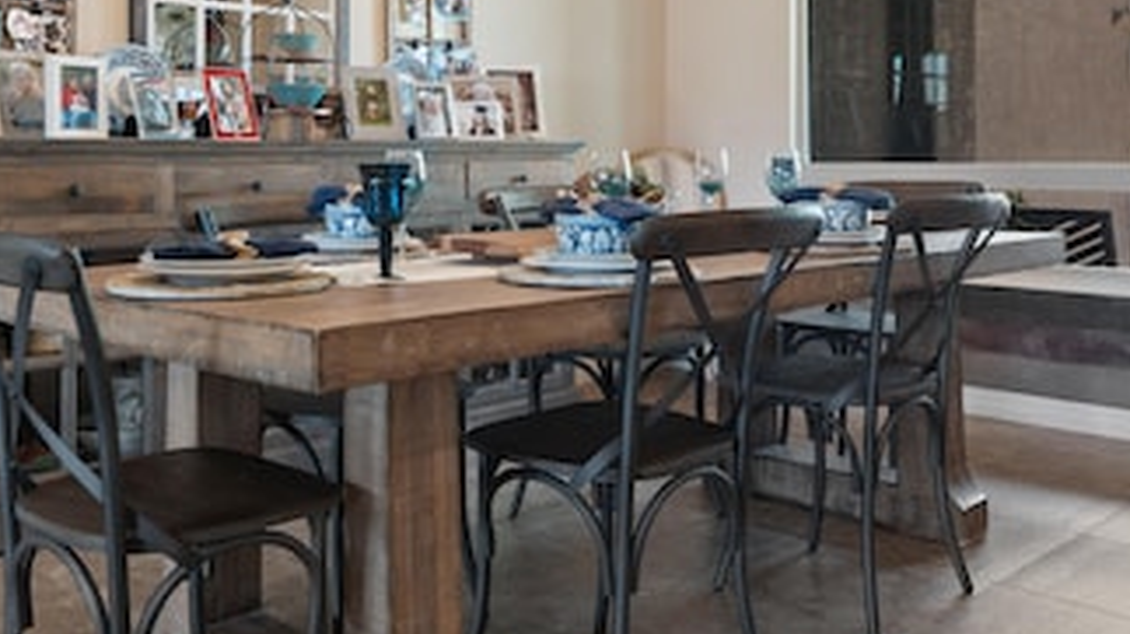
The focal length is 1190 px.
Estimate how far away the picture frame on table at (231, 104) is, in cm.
349.4
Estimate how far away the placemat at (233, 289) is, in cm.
175.9
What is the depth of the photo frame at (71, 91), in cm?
317.0
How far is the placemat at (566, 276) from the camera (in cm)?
190.1
